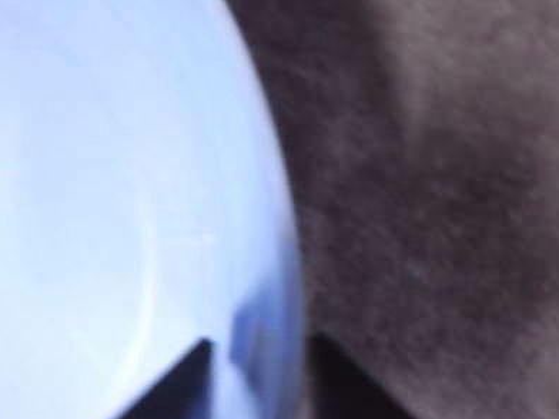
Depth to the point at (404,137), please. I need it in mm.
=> approx. 112 millimeters
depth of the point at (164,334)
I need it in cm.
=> approx. 13.0 centimeters
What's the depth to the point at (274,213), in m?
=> approx. 0.119 meters
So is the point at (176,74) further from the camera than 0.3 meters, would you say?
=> no
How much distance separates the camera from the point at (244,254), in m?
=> approx. 0.120 meters
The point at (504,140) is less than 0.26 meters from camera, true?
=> yes
